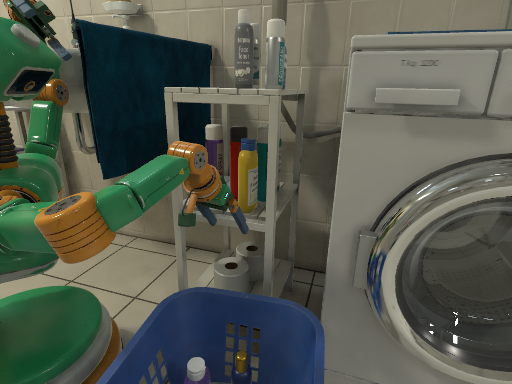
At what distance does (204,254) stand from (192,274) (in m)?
0.17

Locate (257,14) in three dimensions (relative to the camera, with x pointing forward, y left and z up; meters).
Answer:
(1.103, -0.005, 0.642)

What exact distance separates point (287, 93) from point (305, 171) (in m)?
0.53

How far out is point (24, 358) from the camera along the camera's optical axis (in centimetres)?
65.8

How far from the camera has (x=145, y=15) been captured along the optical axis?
1.24 meters

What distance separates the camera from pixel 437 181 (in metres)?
0.51

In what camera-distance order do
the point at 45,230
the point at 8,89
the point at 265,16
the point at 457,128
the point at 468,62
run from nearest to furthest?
1. the point at 45,230
2. the point at 468,62
3. the point at 457,128
4. the point at 8,89
5. the point at 265,16

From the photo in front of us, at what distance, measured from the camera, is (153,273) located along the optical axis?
1307 millimetres

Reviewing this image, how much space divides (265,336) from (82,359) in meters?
0.43

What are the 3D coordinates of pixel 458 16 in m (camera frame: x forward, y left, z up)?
(0.930, -0.618, 0.535)

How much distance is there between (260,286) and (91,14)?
1.33 metres

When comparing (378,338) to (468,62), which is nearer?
(468,62)

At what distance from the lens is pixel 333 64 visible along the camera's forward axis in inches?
42.39

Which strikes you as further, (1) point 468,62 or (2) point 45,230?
(1) point 468,62

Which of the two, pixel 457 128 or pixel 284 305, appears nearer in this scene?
pixel 457 128

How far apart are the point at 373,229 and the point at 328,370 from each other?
390 mm

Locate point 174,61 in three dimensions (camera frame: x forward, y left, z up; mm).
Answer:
(1027, 275, 440)

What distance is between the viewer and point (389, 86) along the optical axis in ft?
1.69

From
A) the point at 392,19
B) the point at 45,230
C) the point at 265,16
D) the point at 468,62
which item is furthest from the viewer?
the point at 265,16

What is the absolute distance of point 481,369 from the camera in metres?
0.58

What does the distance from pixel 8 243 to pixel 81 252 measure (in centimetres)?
16.4

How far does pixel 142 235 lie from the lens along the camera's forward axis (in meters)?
1.60

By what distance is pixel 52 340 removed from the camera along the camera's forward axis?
70.6 cm
